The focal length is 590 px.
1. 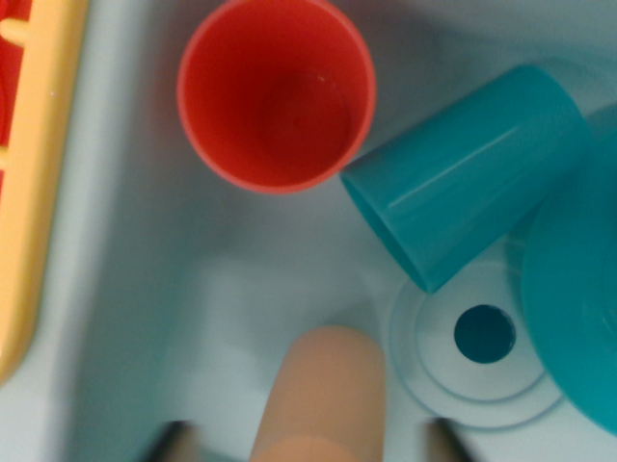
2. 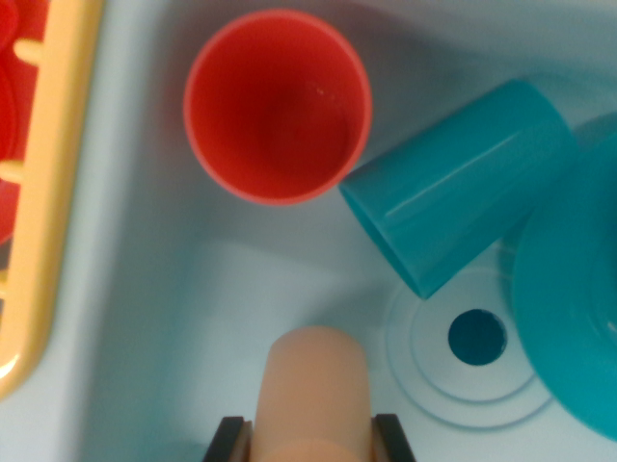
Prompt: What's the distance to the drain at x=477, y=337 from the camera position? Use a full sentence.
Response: The distance between the lens and the drain at x=477, y=337 is 19.0 cm.

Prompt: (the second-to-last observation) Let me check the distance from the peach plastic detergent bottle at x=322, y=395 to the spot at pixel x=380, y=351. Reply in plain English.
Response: Straight-line distance, the peach plastic detergent bottle at x=322, y=395 to the spot at pixel x=380, y=351: 4.4 cm.

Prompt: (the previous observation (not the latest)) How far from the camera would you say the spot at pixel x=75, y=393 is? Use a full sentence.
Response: The scene depth at the spot at pixel x=75, y=393 is 12.9 cm.

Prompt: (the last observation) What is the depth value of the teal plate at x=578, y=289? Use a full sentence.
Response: From where the picture was taken, the teal plate at x=578, y=289 is about 17.4 cm away.

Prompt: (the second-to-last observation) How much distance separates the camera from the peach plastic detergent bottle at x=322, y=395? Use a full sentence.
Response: From the look of it, the peach plastic detergent bottle at x=322, y=395 is 13.8 cm from the camera.

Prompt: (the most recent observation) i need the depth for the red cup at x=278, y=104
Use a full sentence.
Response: The red cup at x=278, y=104 lies at roughly 17.8 cm from the camera.

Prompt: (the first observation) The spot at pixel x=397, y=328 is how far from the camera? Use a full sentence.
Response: The depth of the spot at pixel x=397, y=328 is 18.2 cm.

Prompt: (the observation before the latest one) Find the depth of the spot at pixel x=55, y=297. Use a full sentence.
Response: The picture puts the spot at pixel x=55, y=297 at a depth of 12.2 cm.

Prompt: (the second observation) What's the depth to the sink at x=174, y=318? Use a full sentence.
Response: Seen from the camera, the sink at x=174, y=318 lies at a depth of 18.0 cm.

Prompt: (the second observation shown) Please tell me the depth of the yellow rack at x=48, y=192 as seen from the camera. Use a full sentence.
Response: The yellow rack at x=48, y=192 appears at a camera distance of 12.1 cm.

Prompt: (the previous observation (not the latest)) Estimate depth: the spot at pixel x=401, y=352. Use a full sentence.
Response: The spot at pixel x=401, y=352 appears at a camera distance of 18.3 cm.

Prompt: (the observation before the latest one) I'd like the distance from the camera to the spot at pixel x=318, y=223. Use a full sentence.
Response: The scene depth at the spot at pixel x=318, y=223 is 18.0 cm.

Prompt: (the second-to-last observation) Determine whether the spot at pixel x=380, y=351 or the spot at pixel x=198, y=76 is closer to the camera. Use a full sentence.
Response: Out of the spot at pixel x=380, y=351 and the spot at pixel x=198, y=76, closest to the camera is the spot at pixel x=198, y=76.

